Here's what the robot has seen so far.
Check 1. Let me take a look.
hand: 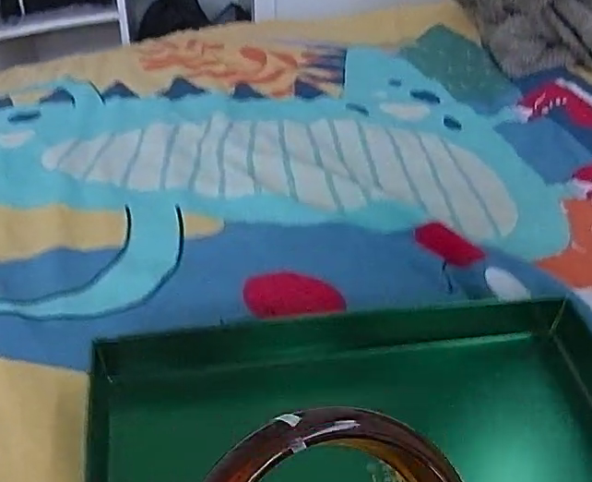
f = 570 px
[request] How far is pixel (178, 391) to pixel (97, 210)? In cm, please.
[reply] 21.8 cm.
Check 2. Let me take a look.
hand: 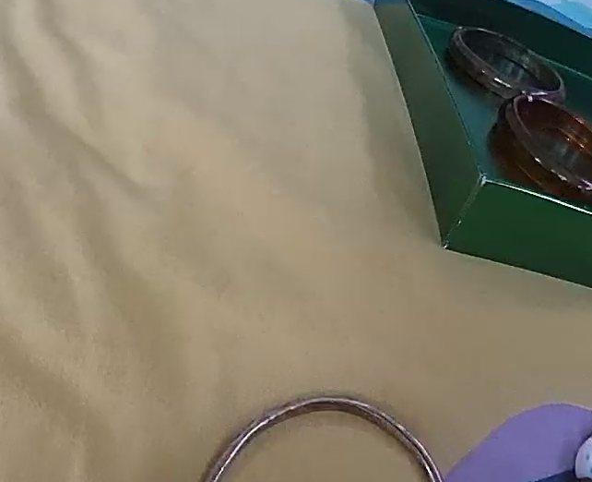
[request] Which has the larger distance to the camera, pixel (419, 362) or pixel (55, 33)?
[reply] Pixel (55, 33).
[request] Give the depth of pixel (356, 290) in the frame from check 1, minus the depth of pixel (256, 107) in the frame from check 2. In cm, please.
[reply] 14.3 cm.
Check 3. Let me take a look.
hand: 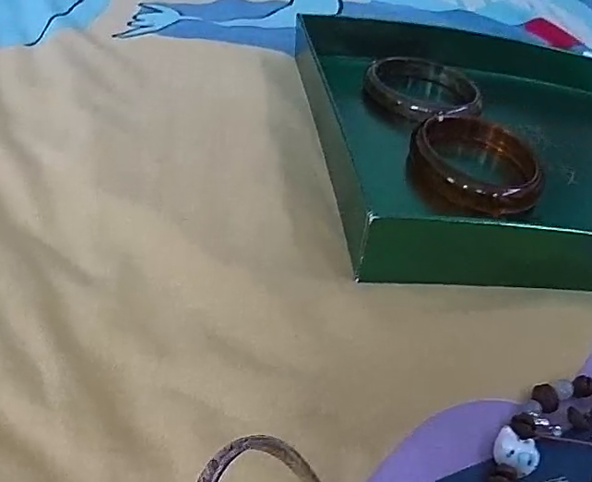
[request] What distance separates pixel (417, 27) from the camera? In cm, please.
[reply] 37.9 cm.
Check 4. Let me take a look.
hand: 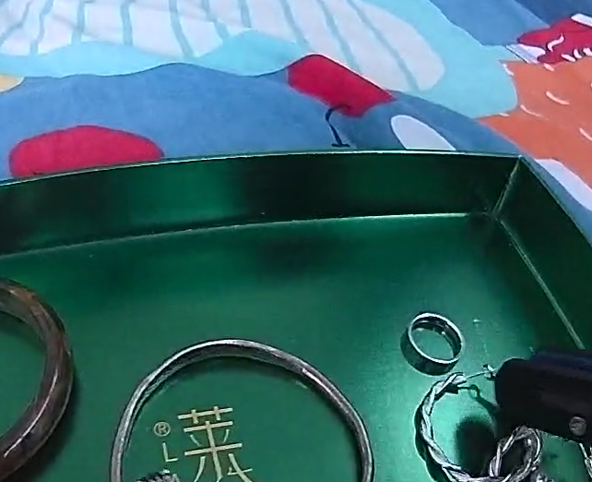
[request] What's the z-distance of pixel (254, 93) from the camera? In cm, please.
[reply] 27.7 cm.
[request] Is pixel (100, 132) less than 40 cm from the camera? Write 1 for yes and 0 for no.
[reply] 1
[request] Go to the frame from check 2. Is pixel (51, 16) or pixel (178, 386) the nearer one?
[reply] Pixel (178, 386).
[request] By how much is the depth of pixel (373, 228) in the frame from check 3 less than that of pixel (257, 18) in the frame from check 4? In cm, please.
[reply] 16.6 cm.
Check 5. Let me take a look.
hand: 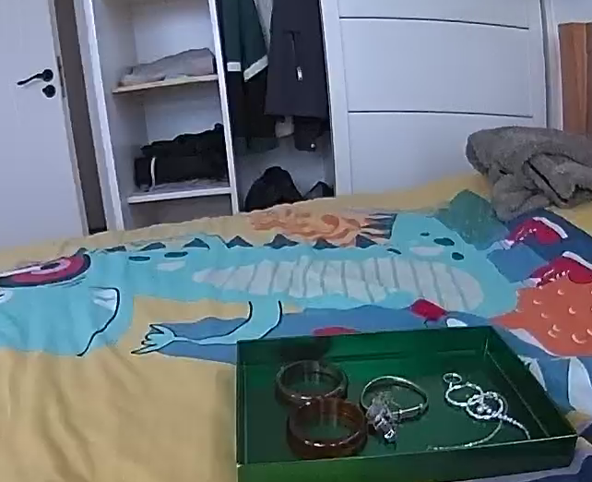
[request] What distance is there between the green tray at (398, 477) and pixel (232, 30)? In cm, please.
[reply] 161.5 cm.
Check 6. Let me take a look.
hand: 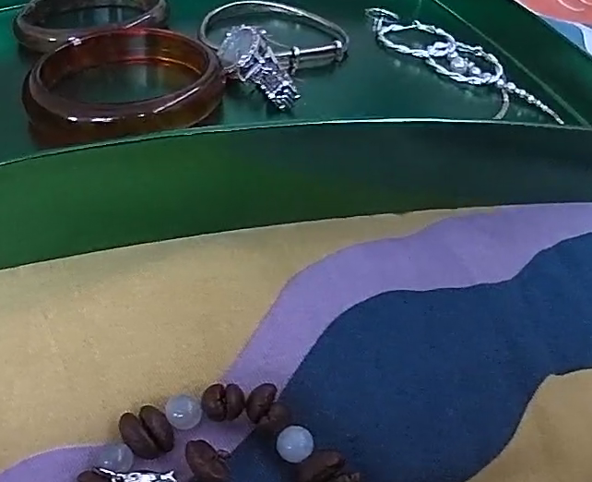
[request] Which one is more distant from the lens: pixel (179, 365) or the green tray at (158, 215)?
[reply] The green tray at (158, 215).
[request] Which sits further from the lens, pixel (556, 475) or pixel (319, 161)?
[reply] Pixel (319, 161).
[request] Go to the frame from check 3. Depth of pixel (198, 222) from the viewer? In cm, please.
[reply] 25.1 cm.
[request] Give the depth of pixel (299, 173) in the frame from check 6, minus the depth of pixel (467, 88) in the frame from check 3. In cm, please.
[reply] -20.2 cm.
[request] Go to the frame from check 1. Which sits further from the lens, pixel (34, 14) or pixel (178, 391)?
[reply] Pixel (34, 14).
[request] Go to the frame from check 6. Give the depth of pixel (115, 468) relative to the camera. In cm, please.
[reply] 10.1 cm.
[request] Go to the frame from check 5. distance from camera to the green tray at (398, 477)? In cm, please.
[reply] 42.4 cm.
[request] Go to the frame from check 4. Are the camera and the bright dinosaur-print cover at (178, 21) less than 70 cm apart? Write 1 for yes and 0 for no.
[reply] 1
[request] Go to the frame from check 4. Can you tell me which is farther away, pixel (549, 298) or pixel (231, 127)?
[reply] Pixel (231, 127).
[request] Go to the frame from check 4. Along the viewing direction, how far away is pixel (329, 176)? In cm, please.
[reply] 20.8 cm.
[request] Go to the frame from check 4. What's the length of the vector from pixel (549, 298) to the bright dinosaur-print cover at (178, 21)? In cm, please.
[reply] 27.5 cm.
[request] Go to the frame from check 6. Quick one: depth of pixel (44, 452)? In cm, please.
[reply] 10.3 cm.
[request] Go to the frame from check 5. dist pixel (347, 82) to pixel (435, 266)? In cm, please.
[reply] 95.5 cm.
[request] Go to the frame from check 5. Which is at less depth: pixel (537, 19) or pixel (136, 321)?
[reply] Pixel (136, 321).
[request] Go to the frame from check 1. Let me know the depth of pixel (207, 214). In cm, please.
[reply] 44.8 cm.
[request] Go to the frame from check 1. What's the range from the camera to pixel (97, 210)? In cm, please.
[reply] 45.6 cm.
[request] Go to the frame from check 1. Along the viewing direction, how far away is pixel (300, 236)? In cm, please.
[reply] 42.5 cm.
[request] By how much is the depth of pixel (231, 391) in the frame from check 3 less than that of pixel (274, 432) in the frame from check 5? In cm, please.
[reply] 31.2 cm.
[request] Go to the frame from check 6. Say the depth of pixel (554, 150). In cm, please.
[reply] 18.1 cm.
